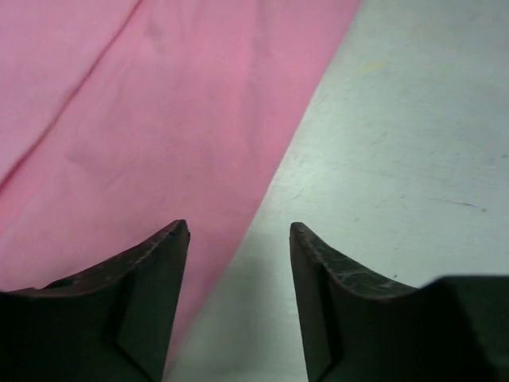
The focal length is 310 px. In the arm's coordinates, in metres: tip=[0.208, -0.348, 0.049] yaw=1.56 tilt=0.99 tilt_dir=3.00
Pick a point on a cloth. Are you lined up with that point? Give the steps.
Cloth: pixel (151, 113)
Going straight down, the gripper lands at: (228, 228)
Error right in the picture ≈ -0.046 m
Error up in the picture ≈ 0.067 m
Picture right, in the arm's axes = (cos(yaw), sin(yaw)) = (cos(1.56), sin(1.56)) = (0.011, 1.000)
Picture up, in the arm's axes = (-sin(yaw), cos(yaw)) = (-1.000, 0.011)
Move = error right × picture right + error up × picture up = -0.046 × (0.011, 1.000) + 0.067 × (-1.000, 0.011) = (-0.068, -0.045) m
Target = tip + move = (0.208, -0.348) + (-0.068, -0.045) = (0.140, -0.393) m
Distance to move = √((-0.068)² + (-0.045)²) = 0.082 m
Lined up (within 0.02 m)? 0.082 ≥ 0.02, so no
